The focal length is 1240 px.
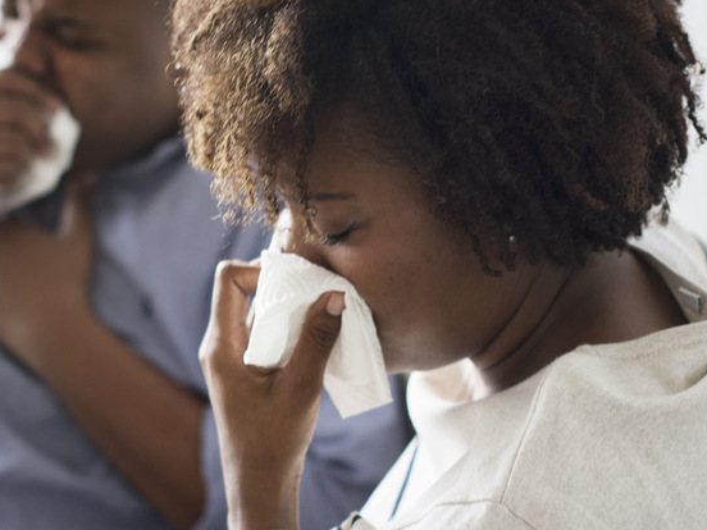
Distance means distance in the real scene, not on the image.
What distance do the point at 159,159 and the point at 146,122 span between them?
0.16ft

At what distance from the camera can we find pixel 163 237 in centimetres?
135

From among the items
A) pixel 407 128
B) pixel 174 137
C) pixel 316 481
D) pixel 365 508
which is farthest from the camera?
pixel 174 137

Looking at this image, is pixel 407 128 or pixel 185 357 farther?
pixel 185 357

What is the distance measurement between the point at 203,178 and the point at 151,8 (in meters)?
0.19

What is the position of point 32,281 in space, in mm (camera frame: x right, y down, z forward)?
(-355, 17, 1349)

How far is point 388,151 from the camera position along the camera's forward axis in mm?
721

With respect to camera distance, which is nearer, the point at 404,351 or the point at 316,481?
the point at 404,351

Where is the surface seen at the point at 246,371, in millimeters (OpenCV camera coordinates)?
(-74, 74, 849)

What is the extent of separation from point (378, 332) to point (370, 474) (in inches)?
17.3

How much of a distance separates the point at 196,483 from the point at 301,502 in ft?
0.43

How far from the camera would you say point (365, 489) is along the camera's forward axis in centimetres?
123

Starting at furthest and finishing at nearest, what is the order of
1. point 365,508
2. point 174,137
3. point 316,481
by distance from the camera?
point 174,137 → point 316,481 → point 365,508

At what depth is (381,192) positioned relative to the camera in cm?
73

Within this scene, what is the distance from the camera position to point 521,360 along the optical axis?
32.5 inches

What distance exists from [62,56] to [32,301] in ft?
0.86

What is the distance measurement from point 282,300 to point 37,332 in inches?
24.2

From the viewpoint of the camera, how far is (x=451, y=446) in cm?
82

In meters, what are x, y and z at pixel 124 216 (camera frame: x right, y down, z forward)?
(-0.26, -0.05, 1.39)

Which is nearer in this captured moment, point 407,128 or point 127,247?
point 407,128

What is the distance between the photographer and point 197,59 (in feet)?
2.58

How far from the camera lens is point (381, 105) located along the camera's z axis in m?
0.71

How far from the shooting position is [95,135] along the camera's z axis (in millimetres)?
1363
